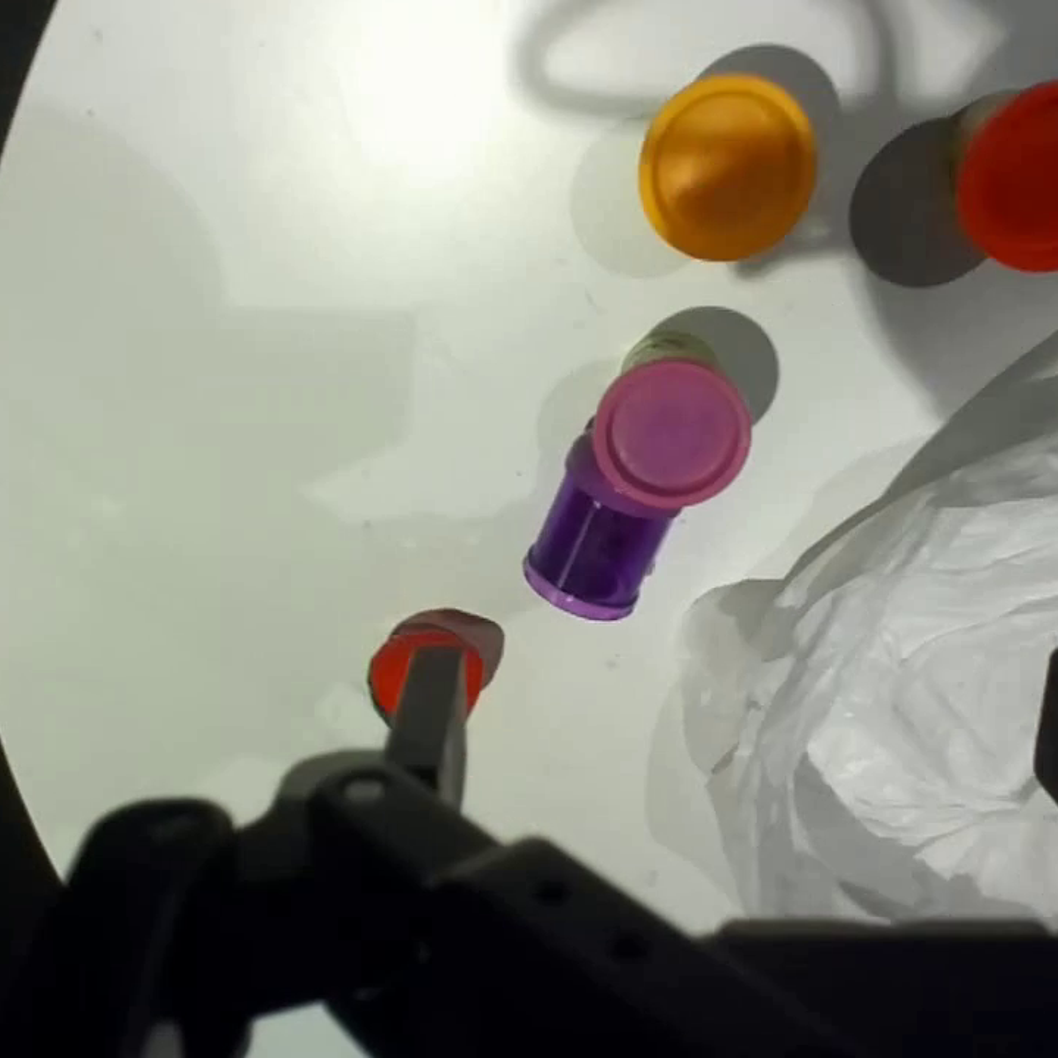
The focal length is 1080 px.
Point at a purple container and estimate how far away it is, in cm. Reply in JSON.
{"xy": [598, 541], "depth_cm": 38.5}
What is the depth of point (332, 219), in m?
0.379
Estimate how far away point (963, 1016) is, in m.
0.086
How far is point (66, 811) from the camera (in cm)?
53.3
